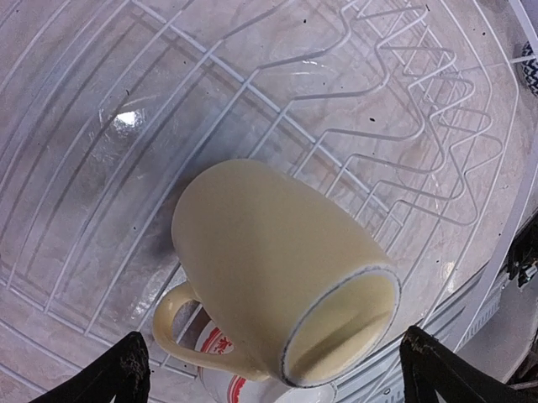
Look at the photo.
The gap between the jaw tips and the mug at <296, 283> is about 3 cm.
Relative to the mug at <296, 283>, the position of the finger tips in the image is lower.
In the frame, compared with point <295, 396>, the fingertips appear higher.
